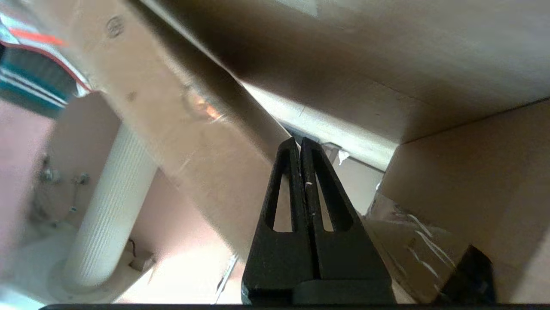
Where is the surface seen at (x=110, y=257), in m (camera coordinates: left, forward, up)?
(0.562, 0.937, -0.339)

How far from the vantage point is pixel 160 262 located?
1.198 m

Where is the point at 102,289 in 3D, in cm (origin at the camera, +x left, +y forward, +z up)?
(57.2, 90.5, -43.4)

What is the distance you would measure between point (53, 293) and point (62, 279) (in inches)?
1.57

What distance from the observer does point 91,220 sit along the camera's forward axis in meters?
0.842

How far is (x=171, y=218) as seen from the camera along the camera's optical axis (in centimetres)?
116.8

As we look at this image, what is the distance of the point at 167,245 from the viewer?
46.68 inches

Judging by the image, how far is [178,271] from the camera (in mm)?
1198

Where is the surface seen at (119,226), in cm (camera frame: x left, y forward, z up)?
(51.7, 91.2, -22.6)

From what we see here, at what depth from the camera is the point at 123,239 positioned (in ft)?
3.130

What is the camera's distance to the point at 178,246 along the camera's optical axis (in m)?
1.183

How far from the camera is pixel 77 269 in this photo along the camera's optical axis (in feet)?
2.742

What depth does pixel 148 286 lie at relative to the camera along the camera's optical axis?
1.215 meters
